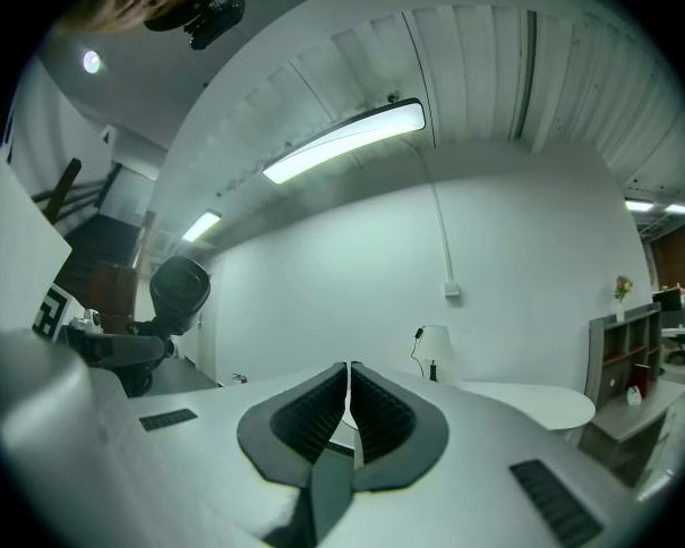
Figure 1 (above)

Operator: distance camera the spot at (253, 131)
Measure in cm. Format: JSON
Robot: {"result_cm": 107.6}
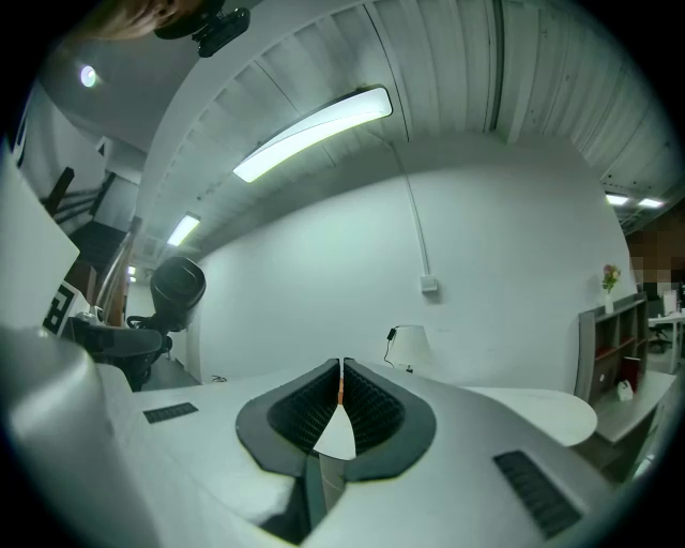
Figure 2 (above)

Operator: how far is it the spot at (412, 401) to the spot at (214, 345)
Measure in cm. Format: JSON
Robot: {"result_cm": 245.9}
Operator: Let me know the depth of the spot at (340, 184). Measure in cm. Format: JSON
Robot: {"result_cm": 129.4}
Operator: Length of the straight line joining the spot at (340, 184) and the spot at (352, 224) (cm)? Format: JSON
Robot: {"result_cm": 44.7}
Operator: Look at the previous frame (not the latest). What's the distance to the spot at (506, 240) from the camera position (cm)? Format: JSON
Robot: {"result_cm": 82.7}
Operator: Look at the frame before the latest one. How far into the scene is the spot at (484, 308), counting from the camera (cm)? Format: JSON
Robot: {"result_cm": 83.1}
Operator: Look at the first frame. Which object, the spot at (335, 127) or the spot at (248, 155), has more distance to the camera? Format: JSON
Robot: {"result": "spot at (248, 155)"}
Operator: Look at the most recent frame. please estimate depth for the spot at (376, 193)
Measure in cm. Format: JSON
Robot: {"result_cm": 112.5}
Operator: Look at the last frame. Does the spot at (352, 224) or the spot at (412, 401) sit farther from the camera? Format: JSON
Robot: {"result": "spot at (352, 224)"}
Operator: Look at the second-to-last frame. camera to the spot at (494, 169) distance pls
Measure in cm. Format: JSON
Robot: {"result_cm": 92.3}
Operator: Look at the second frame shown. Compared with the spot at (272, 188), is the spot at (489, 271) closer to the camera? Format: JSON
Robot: {"result": true}
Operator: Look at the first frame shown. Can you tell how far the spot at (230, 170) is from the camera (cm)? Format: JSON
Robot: {"result_cm": 143.2}
